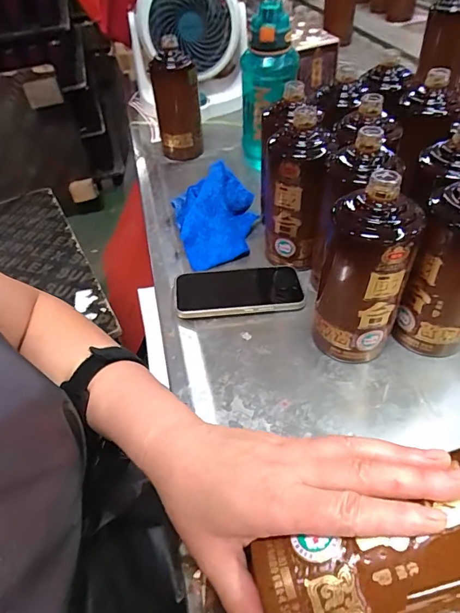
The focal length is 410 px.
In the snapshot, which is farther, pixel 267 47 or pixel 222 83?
pixel 222 83

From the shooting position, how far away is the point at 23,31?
1.472 m

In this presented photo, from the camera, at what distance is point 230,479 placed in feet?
0.763

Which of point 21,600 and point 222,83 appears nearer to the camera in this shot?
point 21,600

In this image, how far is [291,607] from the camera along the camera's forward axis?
20.5cm

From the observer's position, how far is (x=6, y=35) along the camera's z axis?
147.6 cm

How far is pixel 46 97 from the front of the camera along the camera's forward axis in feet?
4.966

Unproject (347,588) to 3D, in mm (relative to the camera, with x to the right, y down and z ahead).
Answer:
(58, 140, 202)

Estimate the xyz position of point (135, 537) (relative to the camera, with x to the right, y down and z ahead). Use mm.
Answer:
(-79, 193, 341)

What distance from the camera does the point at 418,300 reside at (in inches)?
15.88

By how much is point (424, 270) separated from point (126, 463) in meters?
0.319

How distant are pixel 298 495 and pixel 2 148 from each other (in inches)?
74.37

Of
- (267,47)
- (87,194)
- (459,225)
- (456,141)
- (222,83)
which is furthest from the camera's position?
(87,194)

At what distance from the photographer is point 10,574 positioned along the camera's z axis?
0.623 feet

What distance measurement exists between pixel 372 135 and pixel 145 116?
676mm

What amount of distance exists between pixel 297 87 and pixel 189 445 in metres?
0.427

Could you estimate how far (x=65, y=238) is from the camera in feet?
3.007

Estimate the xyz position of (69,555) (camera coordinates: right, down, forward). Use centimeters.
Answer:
(-9.1, 14.1, 23.0)

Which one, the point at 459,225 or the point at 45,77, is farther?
the point at 45,77

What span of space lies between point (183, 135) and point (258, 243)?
284mm

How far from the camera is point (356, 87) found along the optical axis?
0.538 metres

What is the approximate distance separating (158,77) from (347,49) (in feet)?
2.215

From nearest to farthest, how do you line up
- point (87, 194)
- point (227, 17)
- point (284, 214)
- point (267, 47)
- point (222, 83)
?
1. point (284, 214)
2. point (267, 47)
3. point (227, 17)
4. point (222, 83)
5. point (87, 194)
